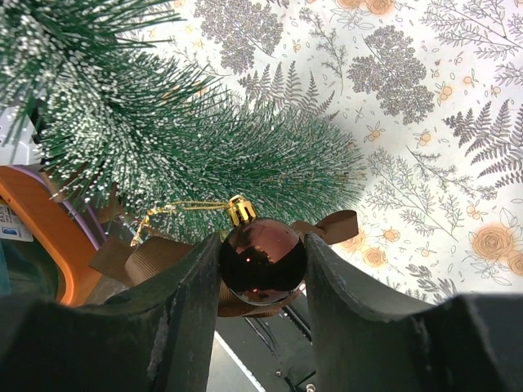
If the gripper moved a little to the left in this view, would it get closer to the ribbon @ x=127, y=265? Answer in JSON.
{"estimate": "yes"}

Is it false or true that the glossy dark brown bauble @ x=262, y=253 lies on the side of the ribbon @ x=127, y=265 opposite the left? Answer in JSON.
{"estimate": "true"}

